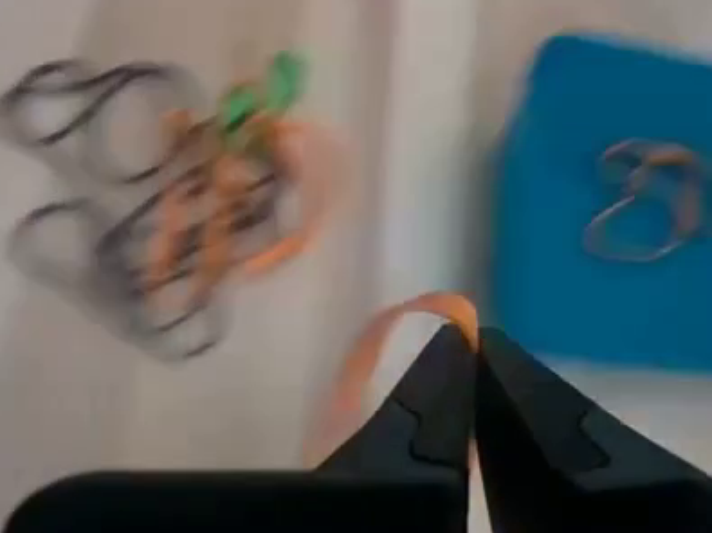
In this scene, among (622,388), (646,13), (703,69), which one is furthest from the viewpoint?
(646,13)

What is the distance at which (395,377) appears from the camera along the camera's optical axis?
0.800ft

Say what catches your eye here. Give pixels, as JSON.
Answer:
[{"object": "orange band", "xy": [363, 355]}]

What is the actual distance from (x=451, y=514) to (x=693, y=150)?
295mm

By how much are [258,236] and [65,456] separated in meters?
0.107

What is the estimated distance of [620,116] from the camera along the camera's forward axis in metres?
0.257

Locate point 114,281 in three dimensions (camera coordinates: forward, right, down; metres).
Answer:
(0.243, -0.095, 0.006)

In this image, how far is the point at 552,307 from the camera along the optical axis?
0.254 meters

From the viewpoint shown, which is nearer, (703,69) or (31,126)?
(703,69)

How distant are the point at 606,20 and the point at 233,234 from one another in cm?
22.4

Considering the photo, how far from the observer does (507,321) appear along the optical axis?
9.87 inches

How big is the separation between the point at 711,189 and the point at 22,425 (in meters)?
0.317

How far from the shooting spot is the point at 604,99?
24.7 cm

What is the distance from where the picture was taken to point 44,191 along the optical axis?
0.249 metres

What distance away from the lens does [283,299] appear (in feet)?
0.812

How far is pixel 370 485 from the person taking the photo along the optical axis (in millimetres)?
36

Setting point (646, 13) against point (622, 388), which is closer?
point (622, 388)

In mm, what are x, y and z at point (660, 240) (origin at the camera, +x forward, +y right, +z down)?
(265, 146, -12)
